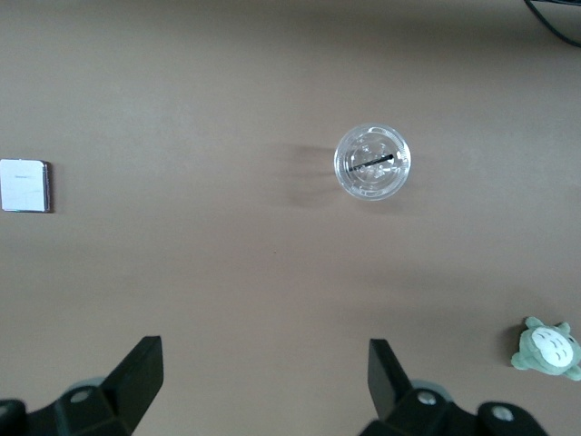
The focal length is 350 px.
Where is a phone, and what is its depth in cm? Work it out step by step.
Location: (24, 186)
Endpoints: (25, 160), (25, 212)
Span in the image = 212 - 160 = 52 px
Real span ≈ 8.6 cm
Depth = focal length × real span / span in the image = 350 × 8.6 / 52 = 57.9 cm
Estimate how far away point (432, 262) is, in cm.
60.6
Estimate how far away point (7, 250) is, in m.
0.606
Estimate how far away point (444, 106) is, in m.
0.580
